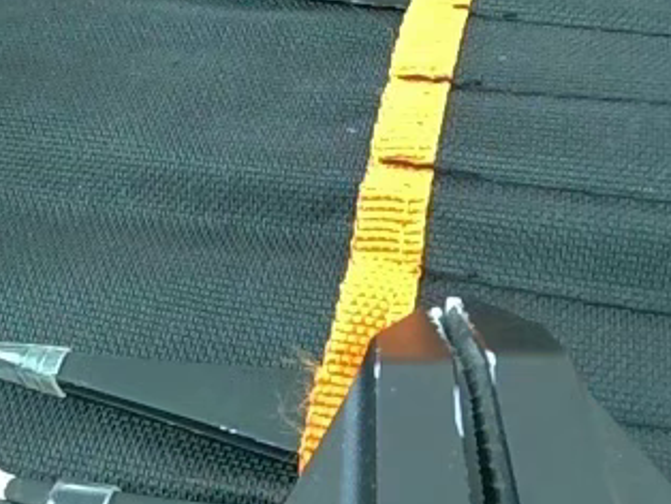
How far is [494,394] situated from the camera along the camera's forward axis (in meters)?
0.072

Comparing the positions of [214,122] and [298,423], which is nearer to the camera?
[298,423]

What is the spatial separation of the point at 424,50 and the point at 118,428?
7.5 cm

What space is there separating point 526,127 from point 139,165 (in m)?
0.059

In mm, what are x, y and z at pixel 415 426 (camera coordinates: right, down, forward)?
(7, 14, 68)

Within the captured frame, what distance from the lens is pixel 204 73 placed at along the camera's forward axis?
0.466ft

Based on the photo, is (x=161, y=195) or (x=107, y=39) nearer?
(x=161, y=195)

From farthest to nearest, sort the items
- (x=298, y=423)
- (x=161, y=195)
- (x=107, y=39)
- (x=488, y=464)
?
(x=107, y=39) > (x=161, y=195) > (x=298, y=423) > (x=488, y=464)

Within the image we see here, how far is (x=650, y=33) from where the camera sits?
0.136 meters

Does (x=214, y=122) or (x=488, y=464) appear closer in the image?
(x=488, y=464)

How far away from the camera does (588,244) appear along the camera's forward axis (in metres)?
0.112

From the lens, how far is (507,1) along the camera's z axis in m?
0.142

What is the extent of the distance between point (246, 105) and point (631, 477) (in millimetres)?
90

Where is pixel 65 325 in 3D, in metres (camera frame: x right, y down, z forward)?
(-0.037, 0.010, 0.115)

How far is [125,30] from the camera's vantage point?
0.151m

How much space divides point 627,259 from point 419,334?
0.038 metres

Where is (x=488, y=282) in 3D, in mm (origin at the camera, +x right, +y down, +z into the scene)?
(21, 4, 114)

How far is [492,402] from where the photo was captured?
7.1cm

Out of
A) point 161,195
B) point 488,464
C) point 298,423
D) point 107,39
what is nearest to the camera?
point 488,464

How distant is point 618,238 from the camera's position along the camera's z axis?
0.112 metres

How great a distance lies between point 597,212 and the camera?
4.48 inches

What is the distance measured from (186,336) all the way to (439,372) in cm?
4.8

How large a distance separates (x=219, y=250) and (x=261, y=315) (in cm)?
1.3
